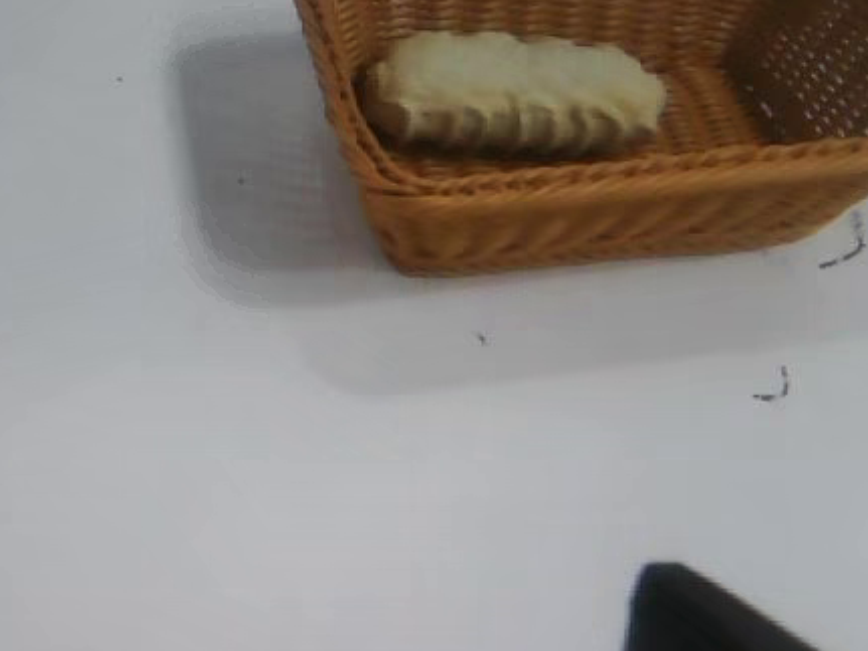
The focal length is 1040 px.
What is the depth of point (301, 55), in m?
0.53
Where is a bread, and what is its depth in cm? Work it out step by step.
Pixel: (514, 95)
Edges: (365, 90), (665, 100)
Span in the image = √((665 - 365)² + (100 - 90)²) = 300 px
True span ≈ 13.1 cm
Distance from the camera = focal length · true span / span in the image = 1040 · 13.1 / 300 = 45.4 cm
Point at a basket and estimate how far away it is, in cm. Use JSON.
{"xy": [593, 226], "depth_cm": 40.8}
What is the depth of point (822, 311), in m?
0.44
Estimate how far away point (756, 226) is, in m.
0.43
